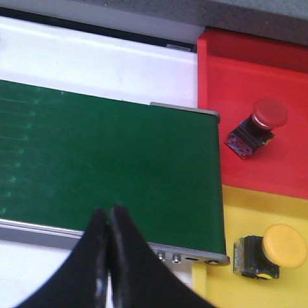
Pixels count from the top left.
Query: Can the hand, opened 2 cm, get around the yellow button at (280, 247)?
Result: nope
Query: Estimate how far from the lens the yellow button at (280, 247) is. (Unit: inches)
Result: 10.8 in
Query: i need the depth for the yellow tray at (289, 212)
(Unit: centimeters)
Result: 36.5 cm
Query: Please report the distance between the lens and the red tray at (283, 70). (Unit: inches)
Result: 19.4 in
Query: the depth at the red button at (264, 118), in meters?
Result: 0.346 m
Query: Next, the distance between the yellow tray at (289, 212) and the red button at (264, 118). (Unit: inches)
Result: 4.5 in
